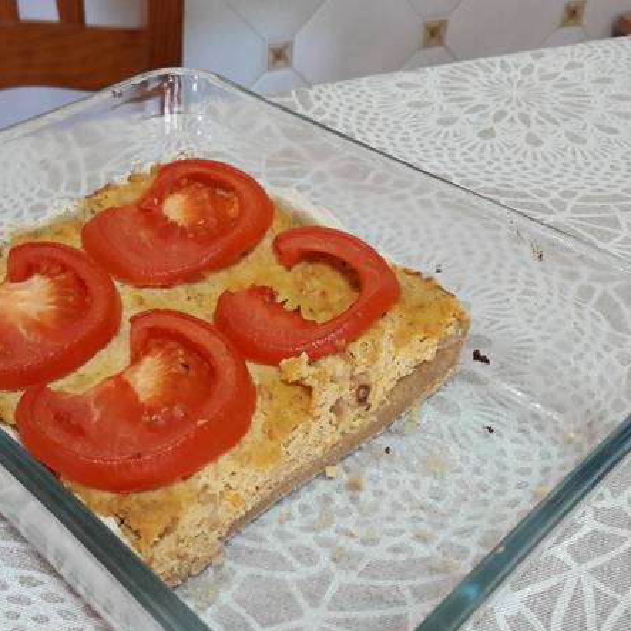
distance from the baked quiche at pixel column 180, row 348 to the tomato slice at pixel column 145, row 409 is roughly three centimetres
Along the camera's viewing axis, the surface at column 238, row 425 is thirty-nine centimetres out.
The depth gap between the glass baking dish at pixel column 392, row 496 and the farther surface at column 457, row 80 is eighteen centimetres.
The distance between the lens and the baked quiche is forty-one centimetres.
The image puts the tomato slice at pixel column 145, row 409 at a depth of thirty-nine centimetres.
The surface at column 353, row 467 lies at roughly forty-three centimetres from the camera.
